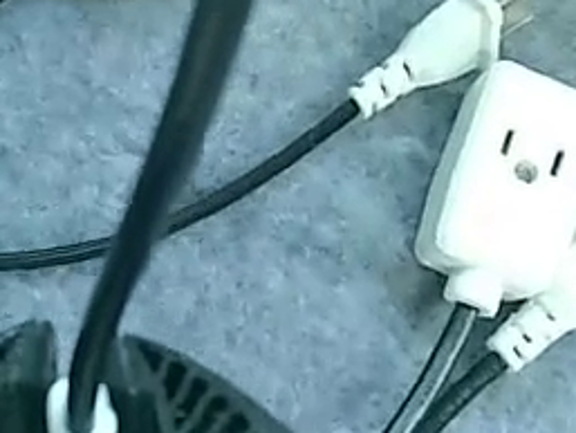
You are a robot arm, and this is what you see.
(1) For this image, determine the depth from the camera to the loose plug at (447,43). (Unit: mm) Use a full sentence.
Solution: From where the picture was taken, the loose plug at (447,43) is about 240 millimeters away.
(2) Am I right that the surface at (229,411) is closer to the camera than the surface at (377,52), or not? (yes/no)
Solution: Yes
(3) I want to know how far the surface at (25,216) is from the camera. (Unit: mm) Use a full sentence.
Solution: In camera coordinates, the surface at (25,216) has a depth of 228 millimeters.
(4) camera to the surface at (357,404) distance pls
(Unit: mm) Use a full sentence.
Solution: The surface at (357,404) appears at a camera distance of 230 millimeters.
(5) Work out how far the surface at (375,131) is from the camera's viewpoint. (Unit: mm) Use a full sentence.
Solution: The surface at (375,131) sits 248 millimeters from the camera.
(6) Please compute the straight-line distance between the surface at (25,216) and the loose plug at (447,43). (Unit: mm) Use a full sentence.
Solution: The straight-line distance between the surface at (25,216) and the loose plug at (447,43) is 106 millimeters.
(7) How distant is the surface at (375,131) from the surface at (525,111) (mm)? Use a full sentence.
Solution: Measured point to point, the surface at (525,111) and the surface at (375,131) are 35 millimeters apart.
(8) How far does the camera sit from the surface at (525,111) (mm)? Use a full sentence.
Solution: From the look of it, the surface at (525,111) is 232 millimeters from the camera.
